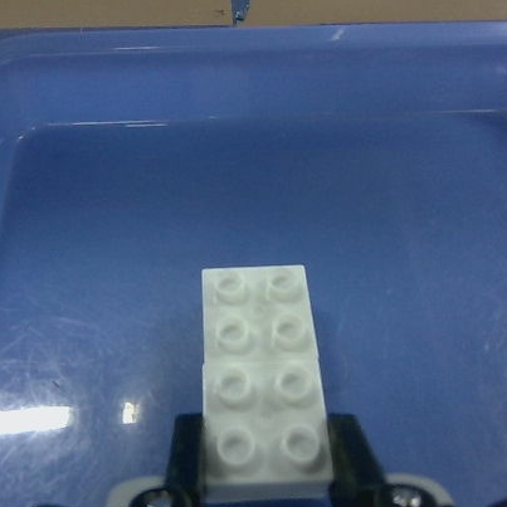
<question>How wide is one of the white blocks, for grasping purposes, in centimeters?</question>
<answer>3.2</answer>
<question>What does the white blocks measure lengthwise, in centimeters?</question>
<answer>6.6</answer>
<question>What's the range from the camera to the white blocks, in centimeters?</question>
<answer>16.2</answer>
